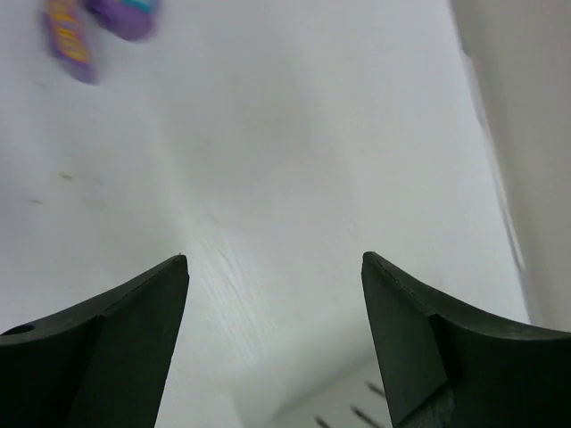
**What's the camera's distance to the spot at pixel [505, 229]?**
0.500 m.

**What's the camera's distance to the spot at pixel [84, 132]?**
0.274 m.

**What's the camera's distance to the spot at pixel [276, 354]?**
0.342 m.

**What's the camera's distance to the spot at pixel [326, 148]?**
0.370 m.

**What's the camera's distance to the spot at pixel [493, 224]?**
0.488 m.

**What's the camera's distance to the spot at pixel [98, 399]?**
0.079 m.

